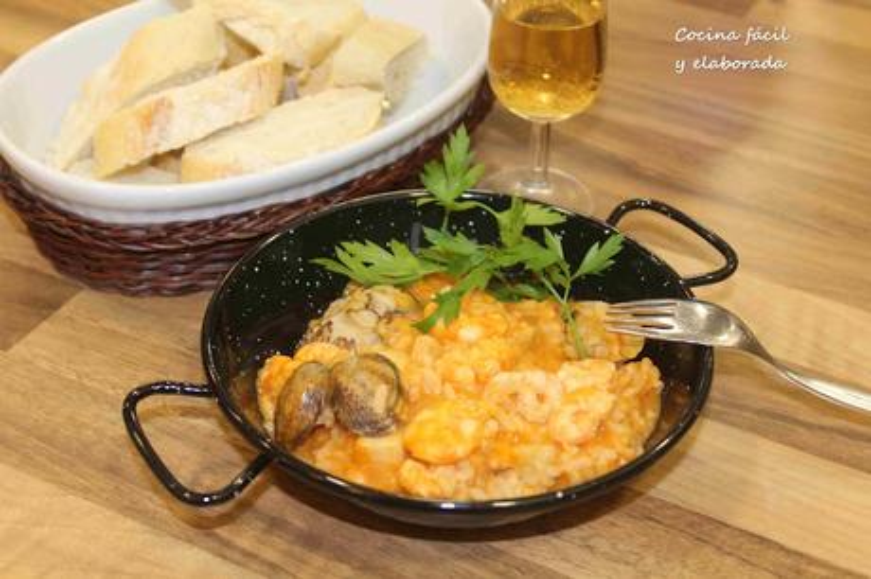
**Determine the length of the seafood rice. Use centimeters. Leave out the unit.**
15.6

**How wide do my fingers need to spread to hold the shrimp at pixel (447,432)? Use centimeters. Leave out the unit.**
2.3

**Give the depth of the shrimp at pixel (447,432) relative to the camera. Use centimeters. Leave out the unit.**
69.2

**How much does the bread loaf piece at pixel (284,135) measure along its longest side? Use centimeters. Leave out the unit.**
10.5

**Between the seafood rice and the bread loaf piece at pixel (284,135), which is nearer the lens?**
seafood rice

